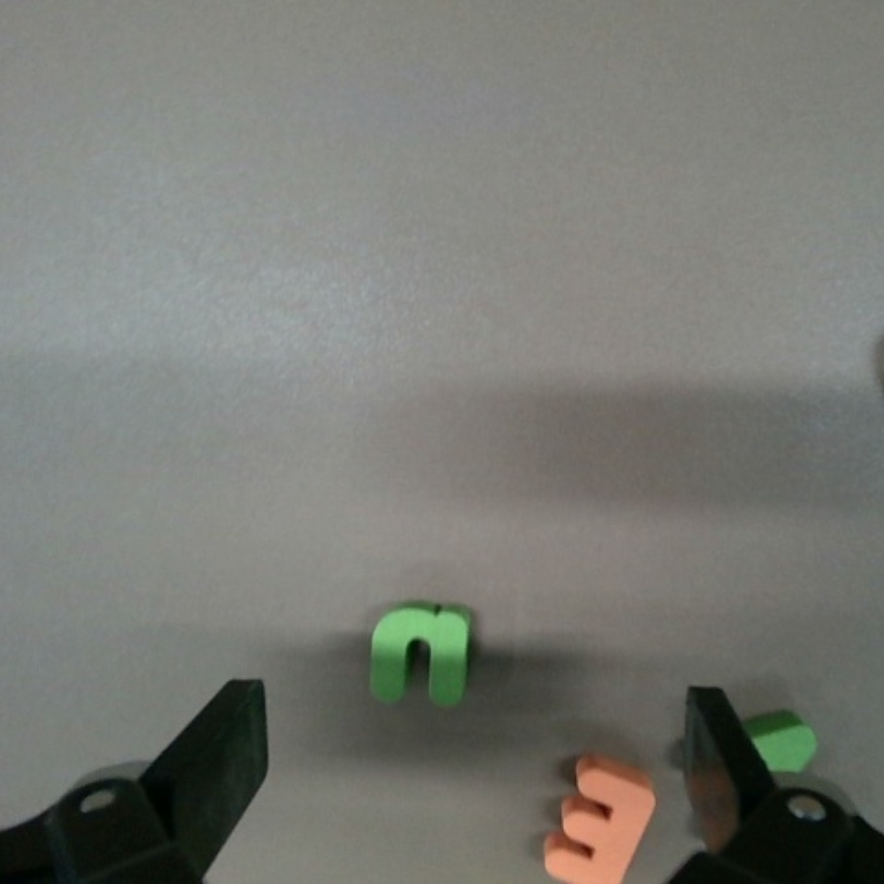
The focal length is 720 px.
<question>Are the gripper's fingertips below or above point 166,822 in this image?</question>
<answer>Above.</answer>
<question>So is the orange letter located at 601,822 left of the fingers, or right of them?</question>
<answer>Right.</answer>
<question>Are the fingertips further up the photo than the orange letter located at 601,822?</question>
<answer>Yes.</answer>
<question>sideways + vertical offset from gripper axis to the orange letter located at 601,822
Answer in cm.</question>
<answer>3.1 cm right / 3.4 cm down.</answer>
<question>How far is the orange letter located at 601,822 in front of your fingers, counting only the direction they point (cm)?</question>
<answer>About 1.4 cm.</answer>
